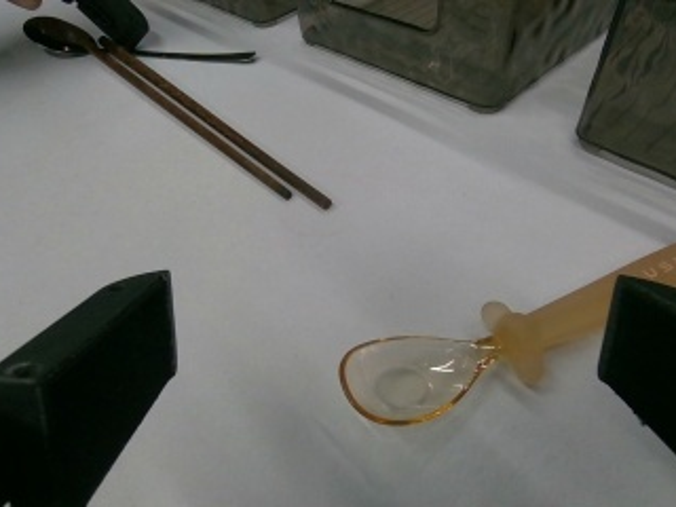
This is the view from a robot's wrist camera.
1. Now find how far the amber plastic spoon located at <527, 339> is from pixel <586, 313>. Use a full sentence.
distance from pixel <586, 313> to the amber plastic spoon located at <527, 339> is roughly 2.1 cm
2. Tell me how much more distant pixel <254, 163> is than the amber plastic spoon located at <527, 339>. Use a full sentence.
Relative to the amber plastic spoon located at <527, 339>, pixel <254, 163> is further back by 8.3 cm.
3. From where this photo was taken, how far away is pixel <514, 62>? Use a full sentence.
Relative to the camera, pixel <514, 62> sits at a depth of 20.7 cm.
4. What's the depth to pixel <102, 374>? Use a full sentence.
Relative to the camera, pixel <102, 374> sits at a depth of 6.4 cm.
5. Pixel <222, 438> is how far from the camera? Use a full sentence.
Along the camera's viewing axis, pixel <222, 438> is 13.5 cm out.
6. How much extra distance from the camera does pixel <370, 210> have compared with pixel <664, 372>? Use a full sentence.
The extra depth of pixel <370, 210> over pixel <664, 372> is 11.4 cm.
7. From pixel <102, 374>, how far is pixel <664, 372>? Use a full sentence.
Pixel <664, 372> lies at a distance from pixel <102, 374> of about 8.8 cm.
